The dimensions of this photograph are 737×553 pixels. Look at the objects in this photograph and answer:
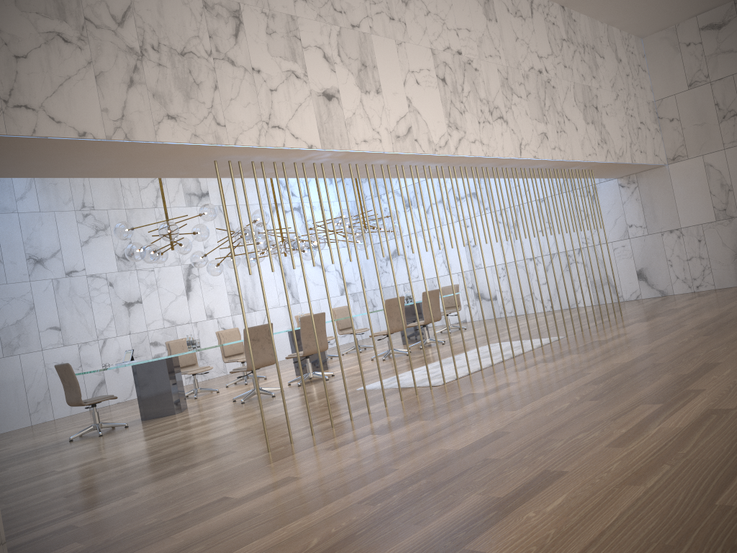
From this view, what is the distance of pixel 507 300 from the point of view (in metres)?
15.1

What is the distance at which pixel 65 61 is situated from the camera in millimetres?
4267

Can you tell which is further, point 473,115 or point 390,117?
point 473,115

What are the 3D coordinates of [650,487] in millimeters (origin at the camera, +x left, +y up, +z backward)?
(-1289, -966, -2919)

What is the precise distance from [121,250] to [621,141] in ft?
31.3

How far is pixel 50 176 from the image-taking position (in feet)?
16.4

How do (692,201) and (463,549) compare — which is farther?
(692,201)

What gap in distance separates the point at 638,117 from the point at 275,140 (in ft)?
27.9

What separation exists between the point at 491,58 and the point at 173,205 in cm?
800

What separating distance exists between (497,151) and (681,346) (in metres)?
3.13

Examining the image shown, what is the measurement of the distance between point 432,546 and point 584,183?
1197 cm

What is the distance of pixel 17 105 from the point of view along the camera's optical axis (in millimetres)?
4009

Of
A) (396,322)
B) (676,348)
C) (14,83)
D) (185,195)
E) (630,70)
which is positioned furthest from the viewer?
(185,195)

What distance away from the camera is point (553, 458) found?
11.9 feet

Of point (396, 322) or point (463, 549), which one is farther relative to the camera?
point (396, 322)

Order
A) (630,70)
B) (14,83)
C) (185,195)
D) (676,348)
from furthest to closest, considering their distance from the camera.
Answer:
(185,195) > (630,70) > (676,348) > (14,83)

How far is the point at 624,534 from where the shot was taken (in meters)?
2.49

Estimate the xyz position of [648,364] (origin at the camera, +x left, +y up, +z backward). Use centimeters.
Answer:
(-257, -81, -586)

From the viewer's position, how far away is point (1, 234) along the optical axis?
1118 centimetres

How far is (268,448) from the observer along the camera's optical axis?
5.24 meters

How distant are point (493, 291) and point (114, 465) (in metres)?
10.9

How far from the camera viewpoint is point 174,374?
893 cm

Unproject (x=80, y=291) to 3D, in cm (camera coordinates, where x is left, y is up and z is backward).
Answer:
(540, -29, -1198)
